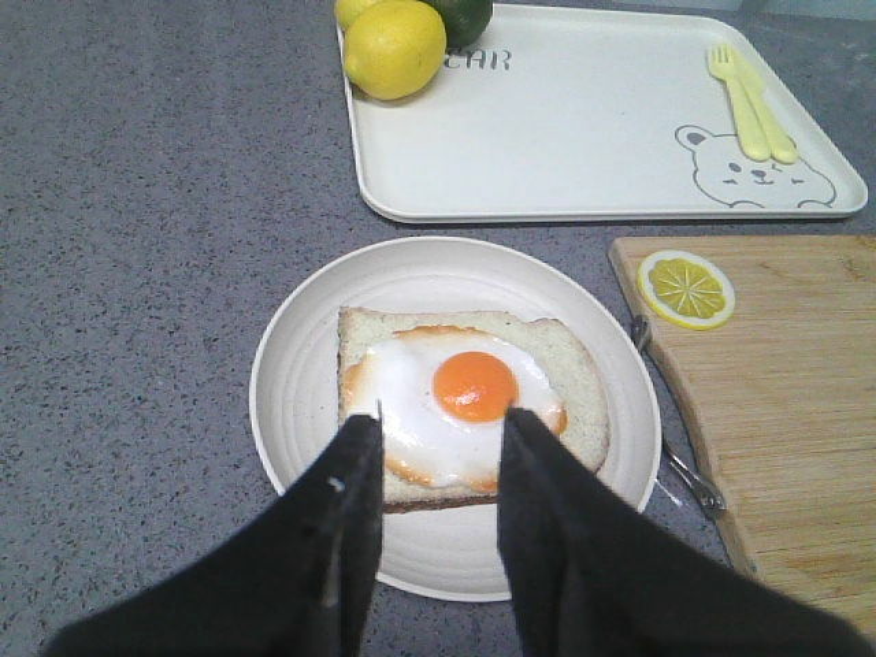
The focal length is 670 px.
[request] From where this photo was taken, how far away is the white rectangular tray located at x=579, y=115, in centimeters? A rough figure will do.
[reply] 53
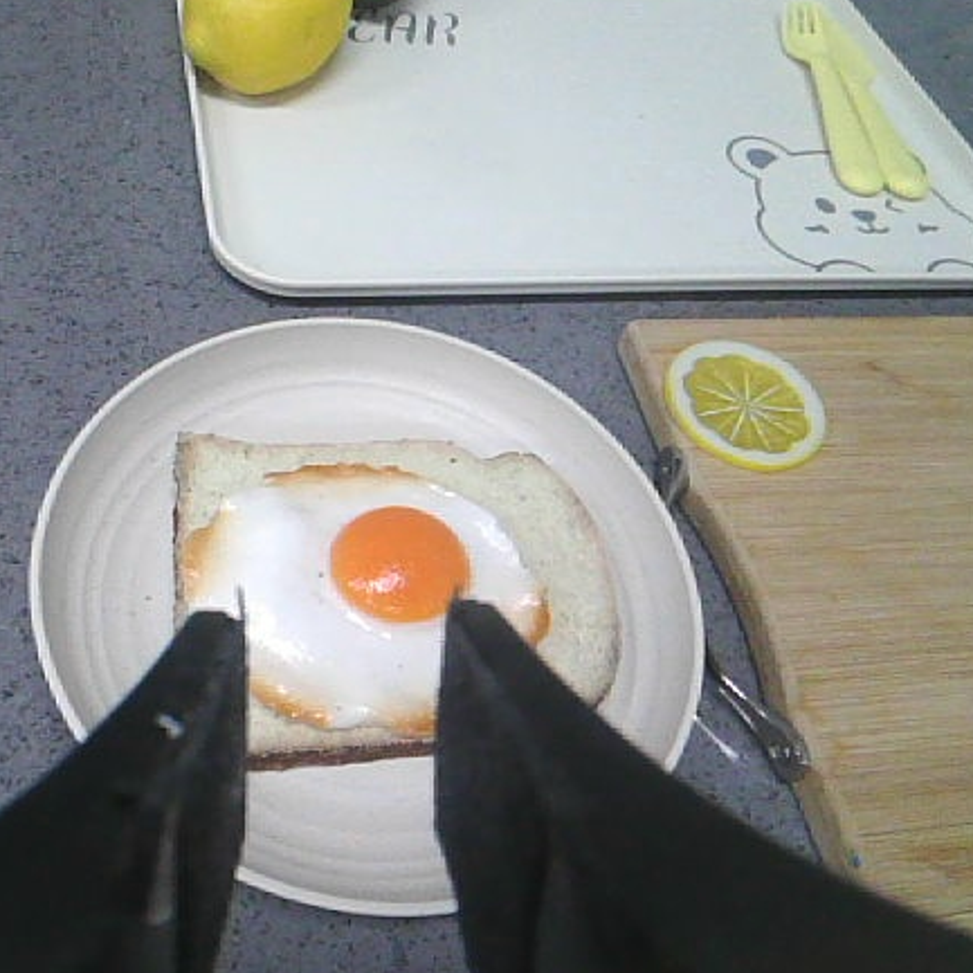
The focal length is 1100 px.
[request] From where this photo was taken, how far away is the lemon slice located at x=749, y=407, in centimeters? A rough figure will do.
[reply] 40
